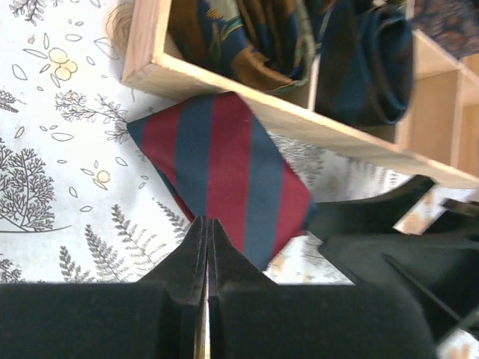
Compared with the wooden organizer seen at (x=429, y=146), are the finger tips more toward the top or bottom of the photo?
Bottom
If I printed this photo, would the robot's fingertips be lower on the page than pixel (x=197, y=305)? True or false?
False
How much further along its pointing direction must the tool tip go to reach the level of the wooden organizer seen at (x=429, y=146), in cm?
~18 centimeters
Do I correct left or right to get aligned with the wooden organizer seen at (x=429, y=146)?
Right
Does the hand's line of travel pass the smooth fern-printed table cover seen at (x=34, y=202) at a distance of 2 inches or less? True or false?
False
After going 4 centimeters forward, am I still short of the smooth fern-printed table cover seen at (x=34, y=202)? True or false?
False
